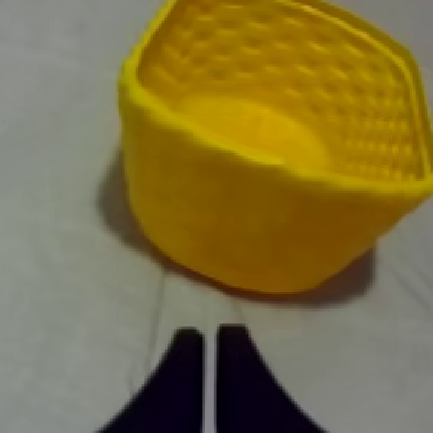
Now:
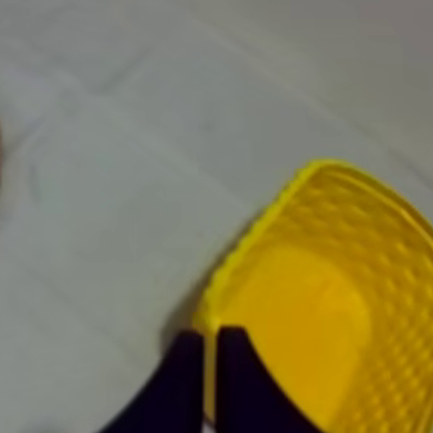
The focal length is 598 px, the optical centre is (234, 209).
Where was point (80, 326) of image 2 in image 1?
[3, 221]
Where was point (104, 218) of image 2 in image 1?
out of view
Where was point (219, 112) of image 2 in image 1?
[87, 17]
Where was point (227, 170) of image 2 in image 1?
[112, 56]
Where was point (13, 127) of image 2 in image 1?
out of view
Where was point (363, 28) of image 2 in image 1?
out of view
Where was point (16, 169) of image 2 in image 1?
out of view
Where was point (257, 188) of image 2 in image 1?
hidden
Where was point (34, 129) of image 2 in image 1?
out of view
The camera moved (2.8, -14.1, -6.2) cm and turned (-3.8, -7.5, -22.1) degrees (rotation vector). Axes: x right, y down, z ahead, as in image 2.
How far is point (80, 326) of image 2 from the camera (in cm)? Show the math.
In image 1: (3, 221)
Lens distortion: too large to triangulate
Depth ≈ 40.7 cm
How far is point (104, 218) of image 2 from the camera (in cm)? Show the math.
In image 1: out of view, so can't triangulate
Depth ≈ 46.1 cm
